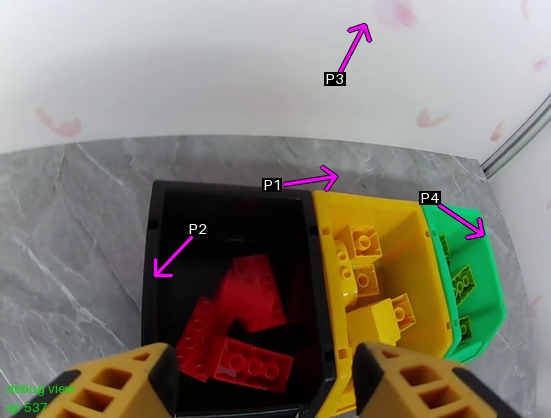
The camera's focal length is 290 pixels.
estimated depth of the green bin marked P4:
27.5 cm
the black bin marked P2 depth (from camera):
16.3 cm
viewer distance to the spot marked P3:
22.1 cm
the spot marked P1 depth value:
34.5 cm
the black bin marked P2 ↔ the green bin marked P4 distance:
34.7 cm
